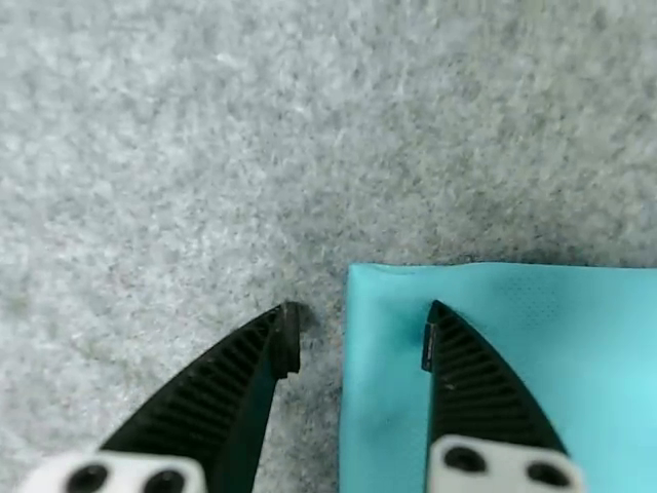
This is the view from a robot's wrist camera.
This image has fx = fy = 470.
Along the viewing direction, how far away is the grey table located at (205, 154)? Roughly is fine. 11 cm, roughly.
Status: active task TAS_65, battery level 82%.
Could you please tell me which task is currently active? The active task is TAS_65.
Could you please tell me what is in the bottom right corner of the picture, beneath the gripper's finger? A flat teal item, possibly fabric
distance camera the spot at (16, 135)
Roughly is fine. It's 10 cm away.
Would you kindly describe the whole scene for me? A gripper with two black, ridged fingers and white mounts reaches in from the bottom of the view over a speckled grey surface. A flat teal item with a straight top edge lies at the lower right, partly under the right finger. The rest of the surface looks empty.
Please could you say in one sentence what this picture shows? The picture shows a close view of two black gripper fingers above a mottled grey surface, with a smooth teal item at the lower right.
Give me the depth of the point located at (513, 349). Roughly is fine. Maybe 12 cm.
